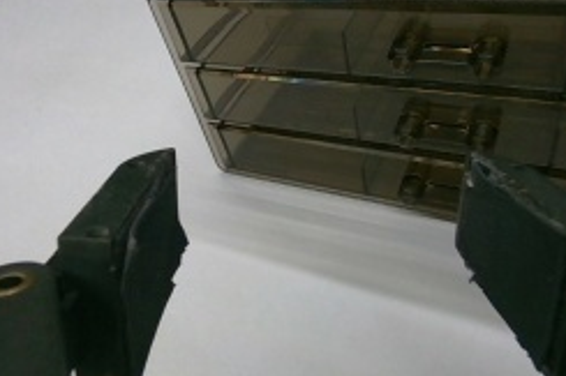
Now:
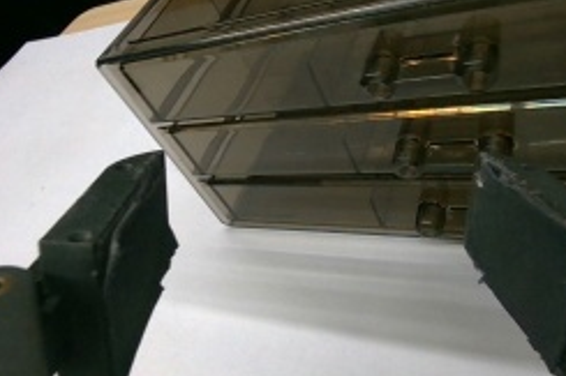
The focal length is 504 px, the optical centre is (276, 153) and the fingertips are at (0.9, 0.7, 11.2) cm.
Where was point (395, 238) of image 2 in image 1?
[376, 203]
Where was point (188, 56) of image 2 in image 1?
[227, 5]
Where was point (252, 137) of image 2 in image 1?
[264, 89]
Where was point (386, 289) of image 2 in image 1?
[361, 244]
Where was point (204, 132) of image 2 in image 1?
[224, 78]
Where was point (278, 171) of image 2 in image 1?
[283, 126]
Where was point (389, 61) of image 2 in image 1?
[414, 43]
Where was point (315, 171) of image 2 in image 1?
[318, 131]
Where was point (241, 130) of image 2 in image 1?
[256, 81]
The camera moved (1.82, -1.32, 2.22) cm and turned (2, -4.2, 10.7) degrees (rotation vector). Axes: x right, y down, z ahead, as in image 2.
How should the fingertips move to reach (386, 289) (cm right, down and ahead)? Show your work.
Match in image 1: (361, 244)
Lens distortion: small
Corrected for the turn = (361, 244) rotated by (-2, 4.2, -10.7) degrees = (418, 243)
Shift in y = 243 - 289 = -46 px
Pixels from centre = 243 - 153 = 90 px
Depth = (focal length * move down - pixels from centre * move ahead) / shift = (504 * (-1.32) - 90 * 2.22) / (-46) = (-665.28 - 199.8) / (-46) = -865.08 / (-46) = 18.8 cm
Right of the camera = (x - centre x) * depth / focal length = (386 - 276) * 18.8 / 504 = 4.1 cm
Down from the camera = (y - centre y) * depth / focal length = (289 - 153) * 18.8 / 504 = 5.1 cm
Offset = (right, down, depth) - fingertips = (4.1, 5.1, 18.8) - (0.9, 0.7, 11.2) = (3.2, 4.4, 7.6) cm
Between the fingers? no
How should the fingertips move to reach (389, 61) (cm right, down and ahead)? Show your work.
Match in image 1: (414, 43)
Lens distortion: small
Corrected for the turn = (414, 43) rotated by (-2, 4.2, -10.7) degrees = (431, 32)
Shift in x = 431 - 389 = 42 px
Pixels from centre = 431 - 276 = 155 px
Depth = (focal length * move right - pixels from centre * move ahead) / shift = (504 * 1.82 - 155 * 2.22) / 42 = (917.28 - 344.1) / 42 = 573.18 / 42 = 13.6 cm
Right of the camera = (x - centre x) * depth / focal length = (389 - 276) * 13.6 / 504 = 3.0 cm
Down from the camera = (y - centre y) * depth / focal length = (61 - 153) * 13.6 / 504 = -2.5 cm
Offset = (right, down, depth) - fingertips = (3.0, -2.5, 13.6) - (0.9, 0.7, 11.2) = (2.1, -3.2, 2.4) cm
Between the fingers? no
